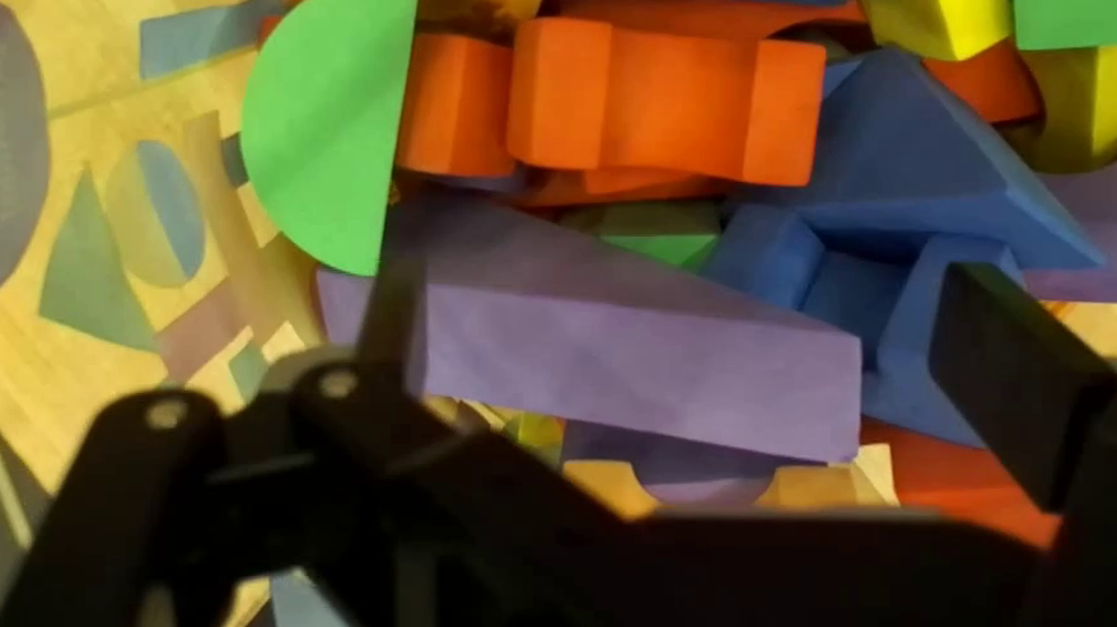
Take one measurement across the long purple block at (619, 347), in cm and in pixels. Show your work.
True span: about 4.8 cm
Edges: (605, 426), (636, 255)
Apparent span = sqrt((636 - 605)^2 + (426 - 255)^2) = 174 px
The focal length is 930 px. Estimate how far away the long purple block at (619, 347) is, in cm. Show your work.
Distance = focal length * true span / apparent span = 930 * 4.8 / 174 = 25.7 cm
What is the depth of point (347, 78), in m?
0.24
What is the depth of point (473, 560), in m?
0.08
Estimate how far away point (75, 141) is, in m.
0.21
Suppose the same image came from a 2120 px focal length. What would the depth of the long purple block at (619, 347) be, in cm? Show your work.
Distance = focal length * true span / apparent span = 2120 * 4.8 / 174 = 58.5 cm
